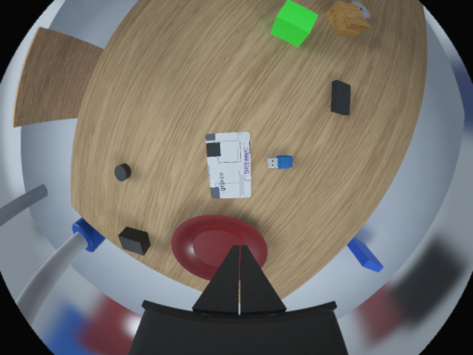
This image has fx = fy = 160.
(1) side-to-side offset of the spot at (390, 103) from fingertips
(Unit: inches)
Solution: My estimate is 10.3 inches to the right.
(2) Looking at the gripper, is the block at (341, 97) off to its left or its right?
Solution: Going by the photo, right.
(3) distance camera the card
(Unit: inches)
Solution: Roughly 7.8 inches.
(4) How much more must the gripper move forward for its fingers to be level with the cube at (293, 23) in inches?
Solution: Around 2.2 inches forward.
